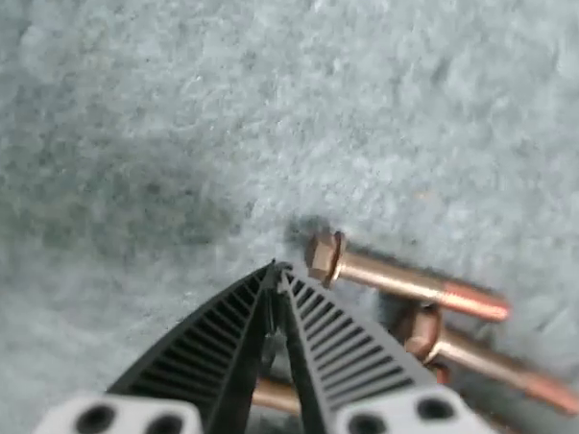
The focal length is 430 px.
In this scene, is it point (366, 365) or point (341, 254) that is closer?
point (366, 365)

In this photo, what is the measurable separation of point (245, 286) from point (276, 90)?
0.268 feet

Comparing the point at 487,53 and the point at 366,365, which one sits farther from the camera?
the point at 487,53

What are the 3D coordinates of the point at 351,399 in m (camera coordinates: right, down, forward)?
(0.011, 0.034, 0.080)

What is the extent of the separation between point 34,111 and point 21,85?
0.036ft

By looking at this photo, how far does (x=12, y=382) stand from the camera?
0.153m

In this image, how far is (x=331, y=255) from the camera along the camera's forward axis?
150mm

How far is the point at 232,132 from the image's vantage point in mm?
163

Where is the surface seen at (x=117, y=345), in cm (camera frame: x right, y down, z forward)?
(-6.1, 4.6, 15.6)

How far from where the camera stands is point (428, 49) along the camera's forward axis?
0.555ft

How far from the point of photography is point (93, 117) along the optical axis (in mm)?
161

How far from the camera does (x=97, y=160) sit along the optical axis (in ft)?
0.525

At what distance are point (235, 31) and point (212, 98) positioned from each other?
2.8 centimetres

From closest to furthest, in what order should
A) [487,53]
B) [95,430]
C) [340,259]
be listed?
[95,430] → [340,259] → [487,53]

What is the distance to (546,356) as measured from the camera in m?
0.164

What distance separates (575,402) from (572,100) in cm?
11.5

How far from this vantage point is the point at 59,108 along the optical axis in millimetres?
161

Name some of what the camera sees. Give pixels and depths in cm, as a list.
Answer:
- copper hex-head bolt (406, 284): 15.1 cm
